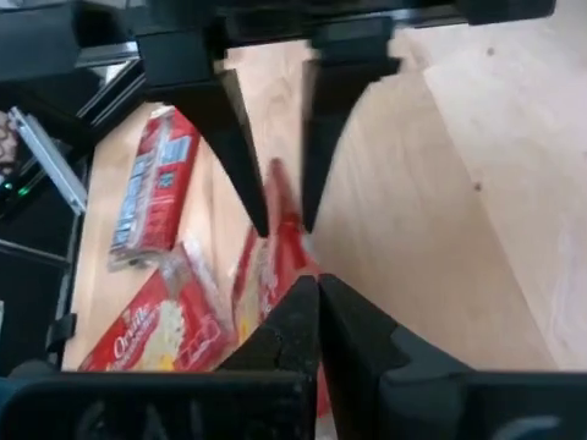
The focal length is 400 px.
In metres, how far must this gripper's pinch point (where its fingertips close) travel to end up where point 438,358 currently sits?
0.050

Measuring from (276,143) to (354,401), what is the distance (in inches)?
10.22

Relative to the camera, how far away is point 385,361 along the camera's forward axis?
0.061 meters

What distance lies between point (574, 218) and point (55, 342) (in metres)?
0.461

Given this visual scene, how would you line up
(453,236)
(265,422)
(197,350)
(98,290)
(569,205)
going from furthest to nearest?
(98,290), (197,350), (453,236), (569,205), (265,422)

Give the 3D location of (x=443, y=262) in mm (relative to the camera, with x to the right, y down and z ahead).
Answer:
(76, 21, 204)

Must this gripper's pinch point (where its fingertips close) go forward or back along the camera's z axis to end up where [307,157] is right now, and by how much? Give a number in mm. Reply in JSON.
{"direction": "forward", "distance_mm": 51}

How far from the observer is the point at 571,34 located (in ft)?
0.678

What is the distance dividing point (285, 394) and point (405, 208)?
0.204m

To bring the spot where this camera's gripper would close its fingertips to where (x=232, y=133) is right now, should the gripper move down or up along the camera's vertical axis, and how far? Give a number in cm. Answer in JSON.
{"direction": "up", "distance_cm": 5.2}

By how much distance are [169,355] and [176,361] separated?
1.0 cm

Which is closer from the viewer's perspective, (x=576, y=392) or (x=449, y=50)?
(x=576, y=392)

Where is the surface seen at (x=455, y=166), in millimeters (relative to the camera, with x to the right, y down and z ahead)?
(87, -29, 218)

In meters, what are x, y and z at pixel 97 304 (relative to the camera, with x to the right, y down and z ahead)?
(-0.199, 0.086, 0.388)

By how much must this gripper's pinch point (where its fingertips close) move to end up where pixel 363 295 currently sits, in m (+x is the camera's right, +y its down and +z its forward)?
(0.034, 0.023, 0.113)

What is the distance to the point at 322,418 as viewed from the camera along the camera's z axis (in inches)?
7.95

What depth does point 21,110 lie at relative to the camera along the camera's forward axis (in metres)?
0.475

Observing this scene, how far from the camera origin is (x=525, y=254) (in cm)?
18.4

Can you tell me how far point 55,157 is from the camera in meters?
0.489

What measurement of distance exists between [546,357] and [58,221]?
2655 millimetres

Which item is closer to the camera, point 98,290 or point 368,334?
point 368,334

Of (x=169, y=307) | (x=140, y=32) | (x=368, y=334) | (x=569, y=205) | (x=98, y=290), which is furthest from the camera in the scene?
(x=98, y=290)

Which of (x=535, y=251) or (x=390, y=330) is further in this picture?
(x=535, y=251)

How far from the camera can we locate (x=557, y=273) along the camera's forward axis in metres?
0.174

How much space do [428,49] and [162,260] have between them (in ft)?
0.847

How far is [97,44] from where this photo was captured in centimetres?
12.9

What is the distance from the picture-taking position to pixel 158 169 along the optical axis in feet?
1.264
